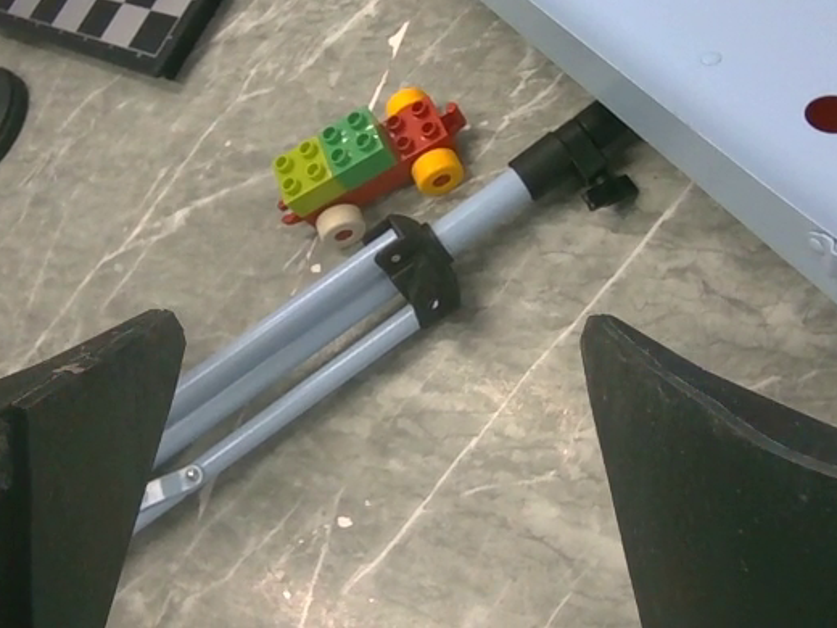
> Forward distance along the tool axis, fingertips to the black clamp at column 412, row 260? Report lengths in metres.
0.131 metres forward.
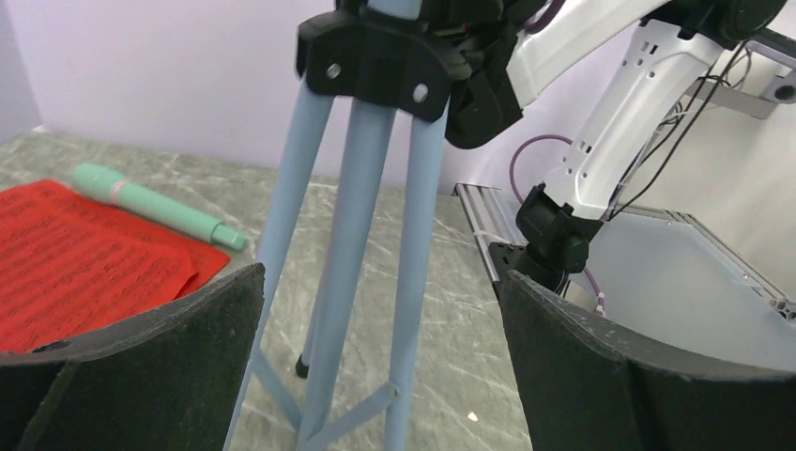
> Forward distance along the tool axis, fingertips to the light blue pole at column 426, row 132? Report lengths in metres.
0.043 metres forward.
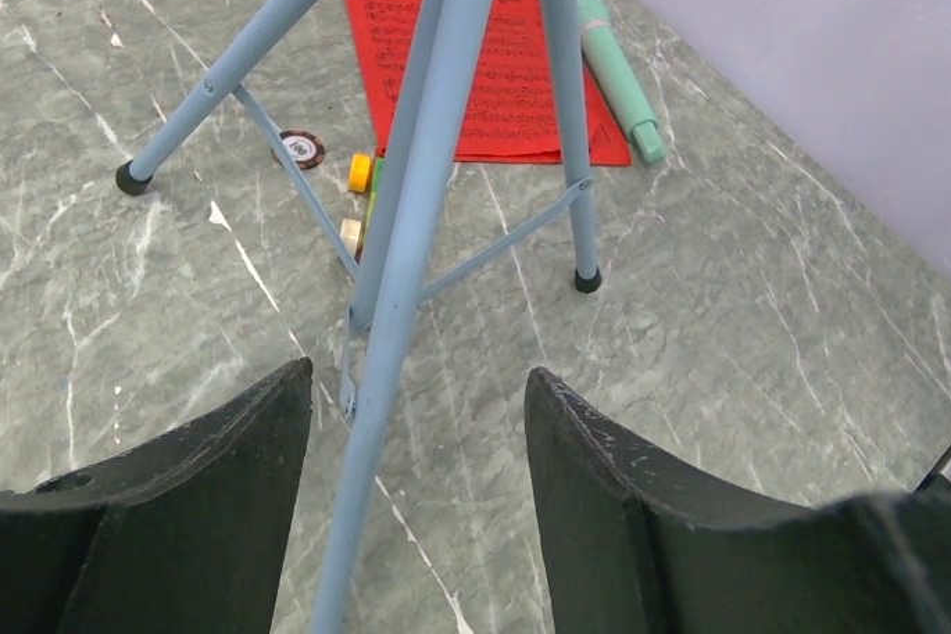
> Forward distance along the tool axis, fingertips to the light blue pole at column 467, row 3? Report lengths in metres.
0.093 metres forward.
